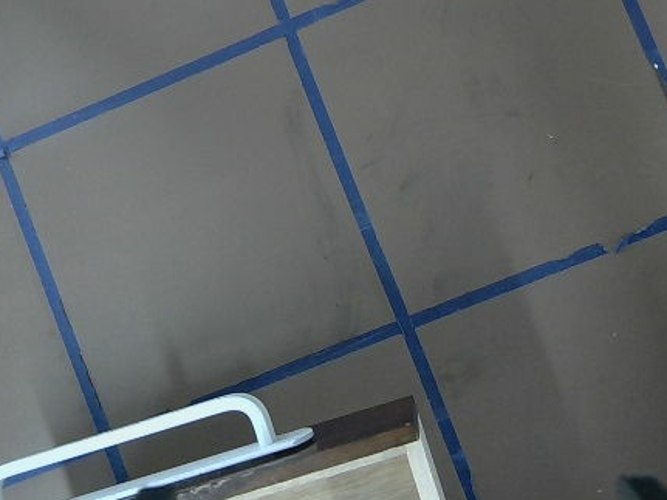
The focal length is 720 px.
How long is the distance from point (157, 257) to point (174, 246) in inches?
0.62

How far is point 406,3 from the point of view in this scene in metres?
0.530

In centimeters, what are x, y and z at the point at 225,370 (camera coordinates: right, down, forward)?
(-8.2, 9.2, 54.9)

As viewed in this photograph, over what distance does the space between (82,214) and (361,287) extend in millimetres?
222

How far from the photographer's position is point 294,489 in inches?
16.50

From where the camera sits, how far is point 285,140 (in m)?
0.540

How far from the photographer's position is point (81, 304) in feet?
1.829

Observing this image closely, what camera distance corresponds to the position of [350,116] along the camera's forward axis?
1.757ft

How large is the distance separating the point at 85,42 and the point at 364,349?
0.319 metres

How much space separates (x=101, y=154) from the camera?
0.553 metres

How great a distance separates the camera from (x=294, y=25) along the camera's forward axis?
53.7 cm

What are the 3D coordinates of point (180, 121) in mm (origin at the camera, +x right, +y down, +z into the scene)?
(-117, -98, 547)

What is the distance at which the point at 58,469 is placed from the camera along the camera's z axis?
1.848 feet

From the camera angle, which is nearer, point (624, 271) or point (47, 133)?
point (624, 271)

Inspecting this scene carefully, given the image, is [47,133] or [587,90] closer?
[587,90]

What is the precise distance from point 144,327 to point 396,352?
0.194 m

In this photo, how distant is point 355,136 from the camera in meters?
0.536

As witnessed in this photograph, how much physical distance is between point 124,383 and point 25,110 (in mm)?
225

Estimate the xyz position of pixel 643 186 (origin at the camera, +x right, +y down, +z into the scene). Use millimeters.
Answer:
(226, -46, 518)

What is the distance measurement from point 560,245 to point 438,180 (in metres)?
0.102
